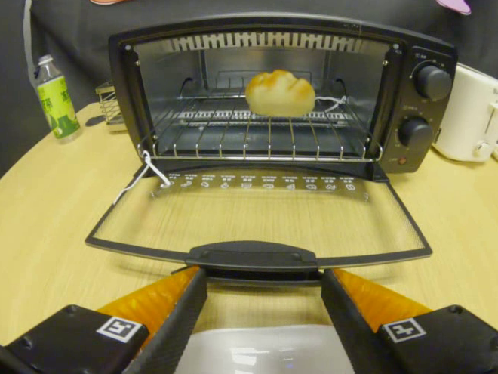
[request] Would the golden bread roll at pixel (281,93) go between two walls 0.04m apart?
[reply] No.
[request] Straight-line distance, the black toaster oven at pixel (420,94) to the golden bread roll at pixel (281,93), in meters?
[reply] 0.136
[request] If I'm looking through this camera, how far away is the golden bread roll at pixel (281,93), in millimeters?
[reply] 221
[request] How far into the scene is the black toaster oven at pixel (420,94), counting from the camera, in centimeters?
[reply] 18.3
